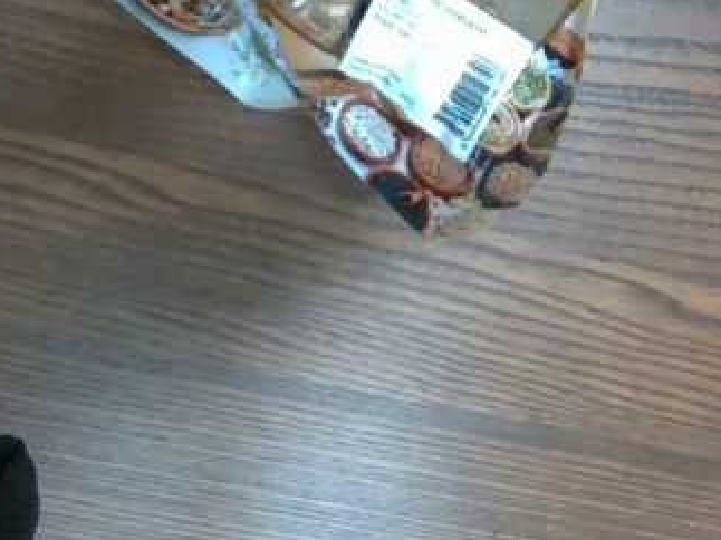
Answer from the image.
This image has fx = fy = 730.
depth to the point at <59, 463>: 0.29 meters
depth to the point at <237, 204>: 0.26 meters
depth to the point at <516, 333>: 0.28 meters
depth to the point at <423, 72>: 0.20 meters
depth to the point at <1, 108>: 0.25 meters
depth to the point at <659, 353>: 0.29 meters
